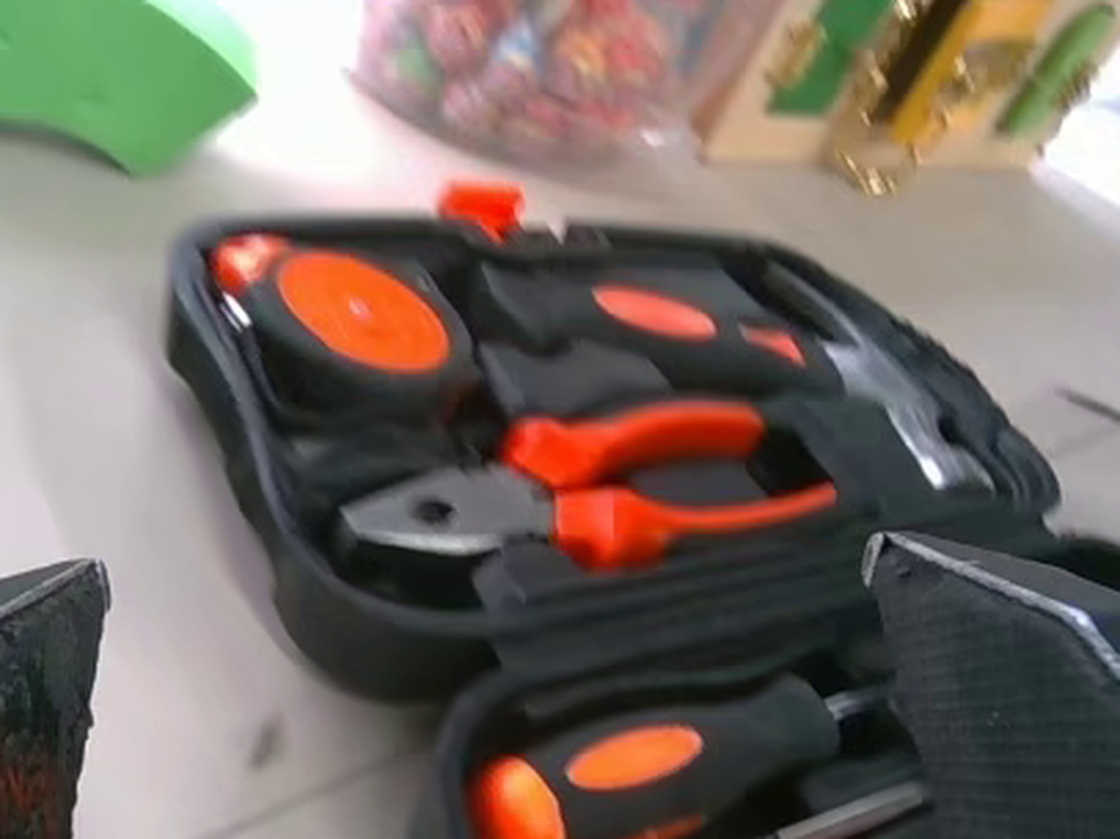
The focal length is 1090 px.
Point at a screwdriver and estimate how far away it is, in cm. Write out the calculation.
Position in the image: (617, 788)
Edges: (659, 709), (699, 826)
Apparent size = sqrt((699 - 659)^2 + (826 - 709)^2) = 124 px
Actual size ≈ 2.3 cm
Depth = focal length * actual size / apparent size = 1090 * 2.3 / 124 = 20.2 cm
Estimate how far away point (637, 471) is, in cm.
27.6
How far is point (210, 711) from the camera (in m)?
0.212
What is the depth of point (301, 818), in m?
0.201
